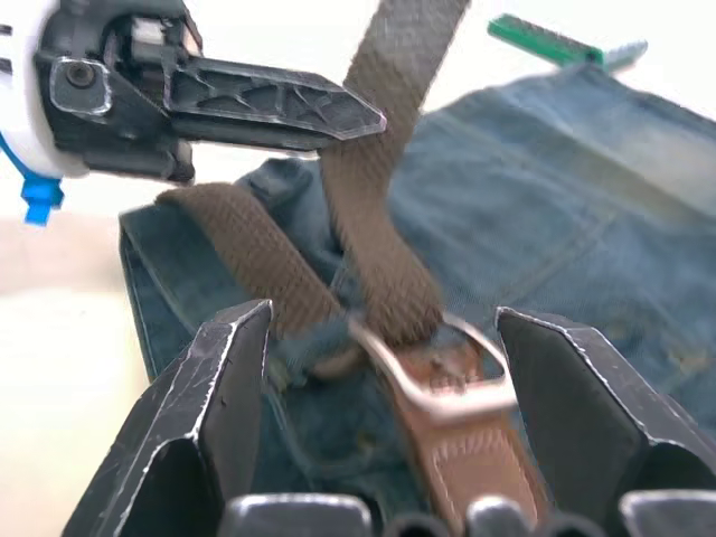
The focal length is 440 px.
[request] What's the camera depth reading for point (379, 436)?
[reply] The depth is 5.8 in.
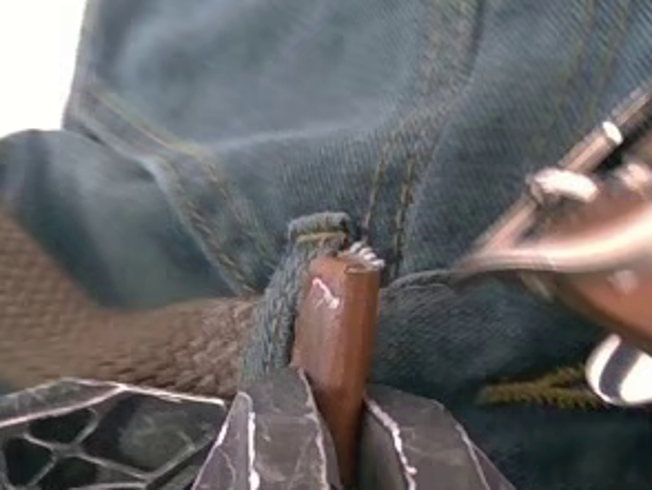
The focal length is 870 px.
[request] What's the camera depth reading for point (355, 240)?
[reply] The depth is 5.9 in.
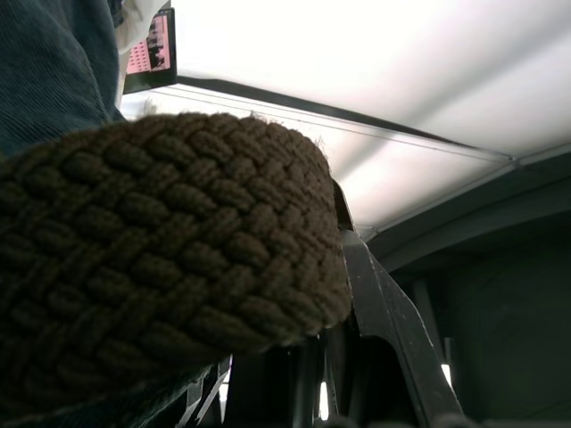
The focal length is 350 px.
[request] What's the camera depth reading for point (363, 269)?
[reply] The depth is 2.8 in.
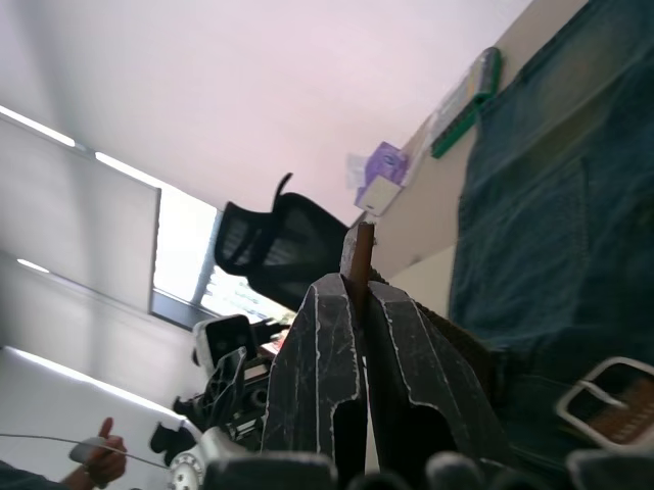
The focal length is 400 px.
[request] What's the camera depth reading for point (551, 217)?
[reply] The depth is 12.3 in.
